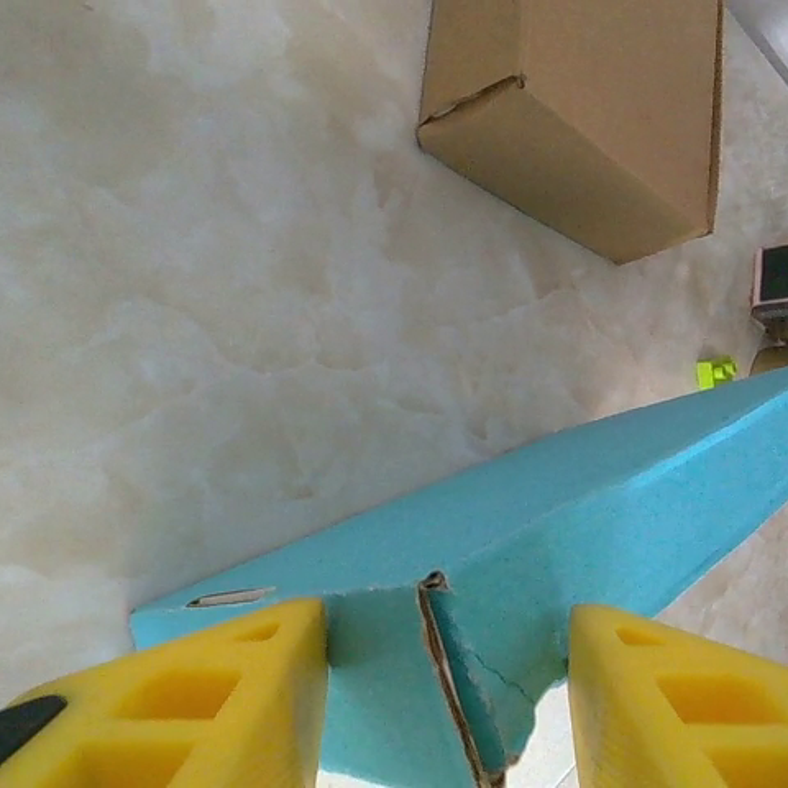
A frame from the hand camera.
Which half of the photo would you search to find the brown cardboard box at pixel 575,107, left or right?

right

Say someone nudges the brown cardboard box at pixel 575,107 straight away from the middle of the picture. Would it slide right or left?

right

